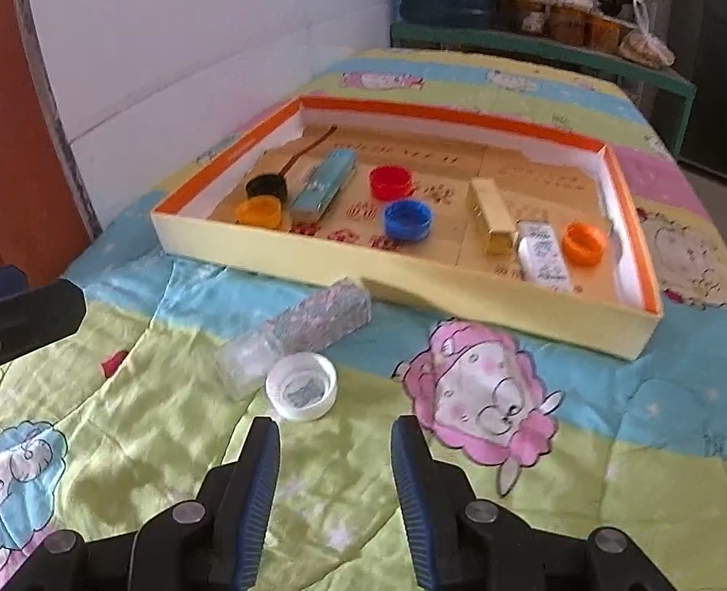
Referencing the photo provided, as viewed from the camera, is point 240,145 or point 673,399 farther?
point 240,145

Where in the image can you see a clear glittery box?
(297, 331)

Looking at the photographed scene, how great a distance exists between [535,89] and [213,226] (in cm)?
53.6

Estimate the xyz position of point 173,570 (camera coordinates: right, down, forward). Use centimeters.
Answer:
(-3.1, 4.6, 5.7)

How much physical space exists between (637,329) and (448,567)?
173 mm

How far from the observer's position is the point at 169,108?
34.6 cm

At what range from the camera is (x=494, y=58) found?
701 mm

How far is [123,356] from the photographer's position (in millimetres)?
207

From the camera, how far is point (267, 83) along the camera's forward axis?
497mm

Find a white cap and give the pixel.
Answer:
(301, 387)

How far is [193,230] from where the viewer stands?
0.245m

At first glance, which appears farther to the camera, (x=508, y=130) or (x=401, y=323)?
(x=508, y=130)

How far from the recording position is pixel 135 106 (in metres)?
0.306

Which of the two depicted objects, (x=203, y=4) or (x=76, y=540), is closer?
(x=76, y=540)

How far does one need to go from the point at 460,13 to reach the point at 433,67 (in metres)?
0.475

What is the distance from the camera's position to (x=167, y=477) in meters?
0.160

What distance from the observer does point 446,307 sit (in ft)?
0.723

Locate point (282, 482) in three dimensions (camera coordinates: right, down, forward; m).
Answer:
(-0.032, 0.074, 0.160)

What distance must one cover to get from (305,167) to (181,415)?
8.83 inches
